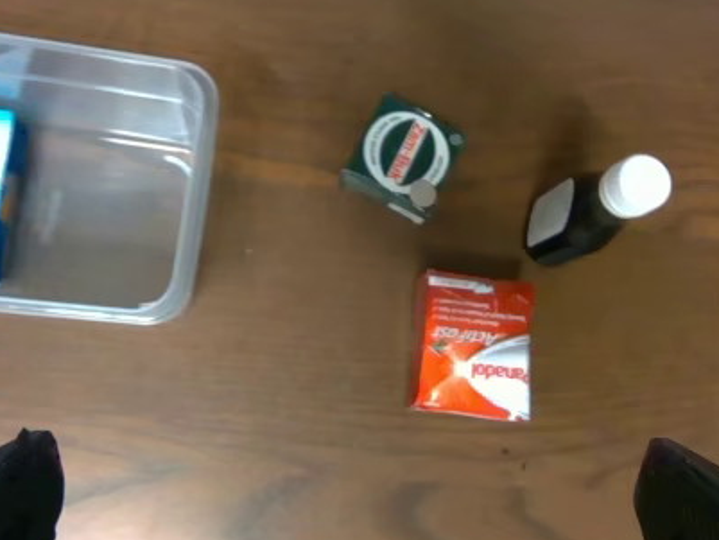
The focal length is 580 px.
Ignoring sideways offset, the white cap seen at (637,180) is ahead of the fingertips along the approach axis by 22.0 centimetres.
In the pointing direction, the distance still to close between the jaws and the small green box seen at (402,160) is 29.7 centimetres.
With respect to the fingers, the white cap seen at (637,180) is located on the right.
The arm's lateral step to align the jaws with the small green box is 3.3 centimetres to the right.
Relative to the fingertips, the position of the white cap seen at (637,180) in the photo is higher.
